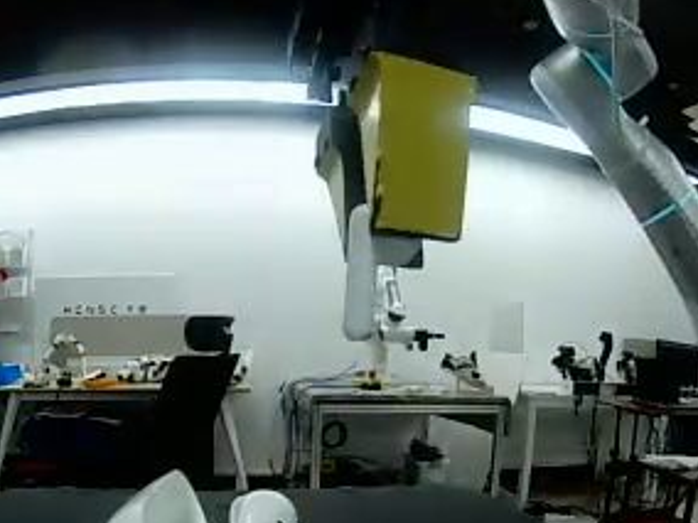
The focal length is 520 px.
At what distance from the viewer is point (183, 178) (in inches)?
123.29

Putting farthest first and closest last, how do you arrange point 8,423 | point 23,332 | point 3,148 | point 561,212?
1. point 561,212
2. point 3,148
3. point 23,332
4. point 8,423

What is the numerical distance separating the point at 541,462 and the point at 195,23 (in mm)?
3683

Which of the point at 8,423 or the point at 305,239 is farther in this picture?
the point at 305,239

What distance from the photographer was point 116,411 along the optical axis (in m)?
2.385

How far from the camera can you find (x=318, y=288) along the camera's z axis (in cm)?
315.5

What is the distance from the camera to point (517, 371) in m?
2.732

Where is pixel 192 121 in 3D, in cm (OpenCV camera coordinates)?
(-96.6, -96.1, 323.1)

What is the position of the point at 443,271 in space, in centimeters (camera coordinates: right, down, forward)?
(61.4, 4.7, 336.7)

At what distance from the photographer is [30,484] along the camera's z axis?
6.689 feet

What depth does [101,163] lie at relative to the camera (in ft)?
9.992

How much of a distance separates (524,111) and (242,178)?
180.5cm

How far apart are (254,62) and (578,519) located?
334.0cm

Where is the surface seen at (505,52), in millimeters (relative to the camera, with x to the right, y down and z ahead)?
(1123, -1543, 3398)

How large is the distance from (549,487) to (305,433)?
6.864 ft

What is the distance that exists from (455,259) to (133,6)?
8.469ft

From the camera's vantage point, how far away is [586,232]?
372.3 centimetres

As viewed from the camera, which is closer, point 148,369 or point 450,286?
point 148,369

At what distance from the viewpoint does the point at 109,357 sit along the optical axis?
109.27 inches

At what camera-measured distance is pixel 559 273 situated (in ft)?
11.730

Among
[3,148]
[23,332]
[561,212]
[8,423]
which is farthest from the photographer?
[561,212]

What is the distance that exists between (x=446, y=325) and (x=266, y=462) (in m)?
1.422
